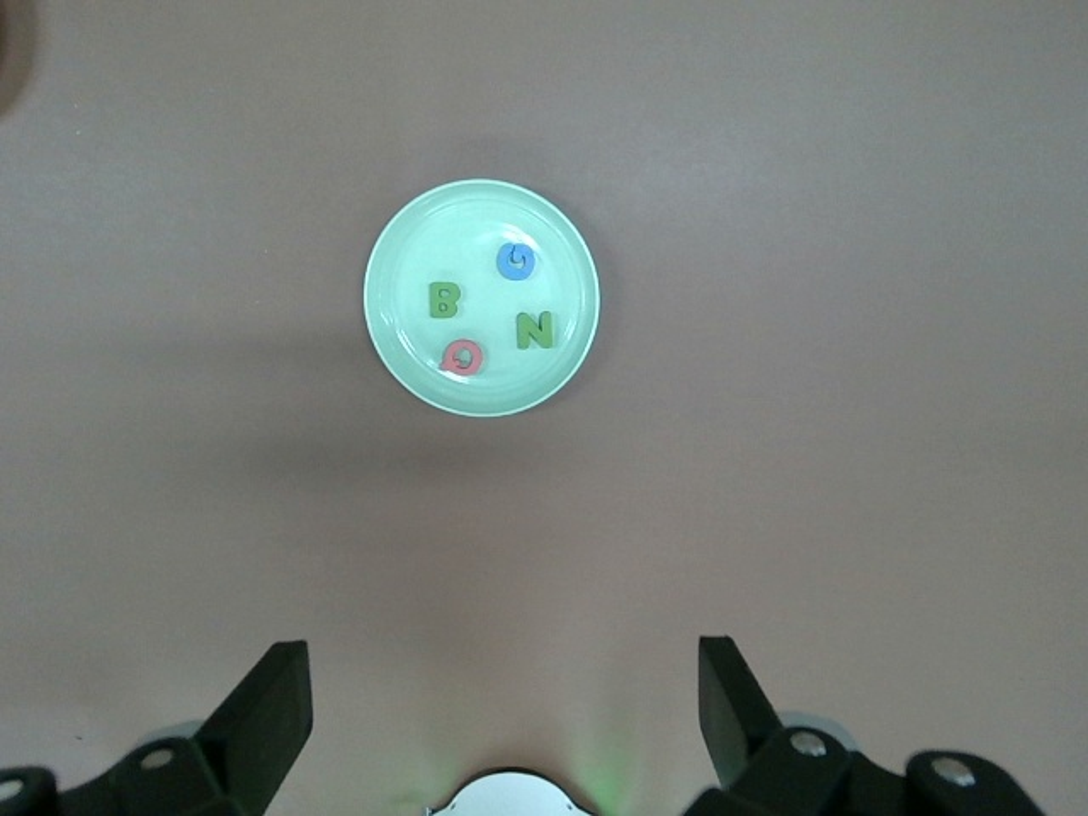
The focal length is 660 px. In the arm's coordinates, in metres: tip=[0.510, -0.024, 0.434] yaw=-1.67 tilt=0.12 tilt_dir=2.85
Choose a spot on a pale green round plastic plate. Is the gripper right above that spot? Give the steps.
Pale green round plastic plate: pixel (481, 340)
Spot straight below the gripper: (542, 363)
Offset right in the image ≈ -0.053 m
Offset up in the image ≈ 0.020 m
Image right, in the arm's axes = (cos(yaw), sin(yaw)) = (cos(-1.67), sin(-1.67)) = (-0.099, -0.995)
Image up, in the arm's axes = (-sin(yaw), cos(yaw)) = (0.995, -0.099)
Move = offset right · image right + offset up · image up = -0.053 · (-0.099, -0.995) + 0.020 · (0.995, -0.099) = (0.025, 0.051) m
Goal = tip + move = (0.510, -0.024) + (0.025, 0.051) = (0.535, 0.027) m
Length of the move = √(0.025² + 0.051²) = 0.057 m
Lined up (within 0.02 m)? 0.057 ≥ 0.02, so no
